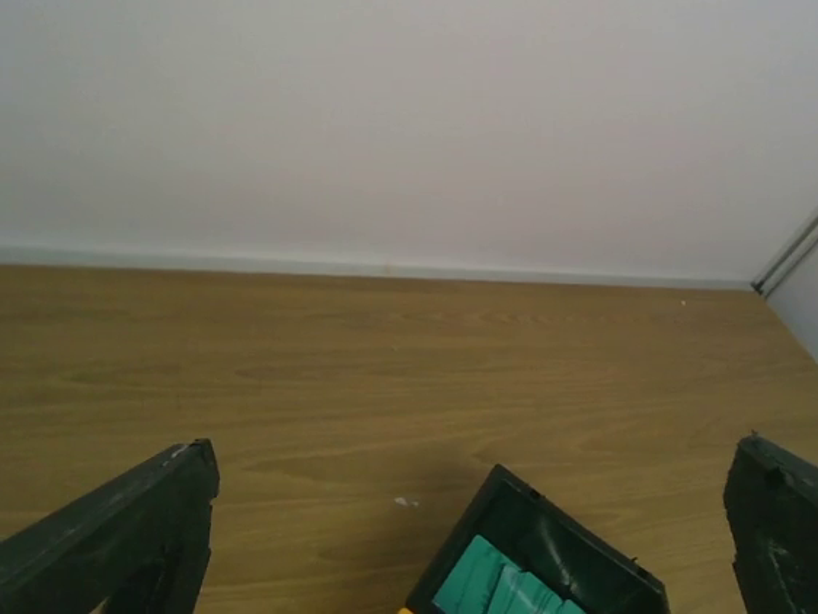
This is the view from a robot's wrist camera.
[INFO] the teal cards at column 502, row 588 L/R of the fingertips: right
[INFO] fingers-to-teal cards at column 502, row 588 vertical offset, tool frame: 31.8cm down
[INFO] fingers to the teal cards at column 502, row 588 forward along the gripper's axis: 20.4cm
